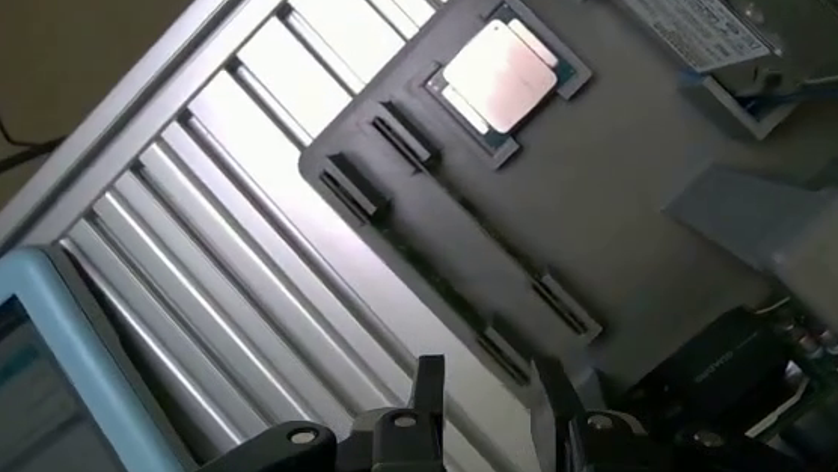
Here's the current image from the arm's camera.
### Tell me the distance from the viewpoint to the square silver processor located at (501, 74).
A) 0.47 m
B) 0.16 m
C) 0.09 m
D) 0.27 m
D) 0.27 m

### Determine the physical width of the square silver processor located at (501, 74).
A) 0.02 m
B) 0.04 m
B) 0.04 m

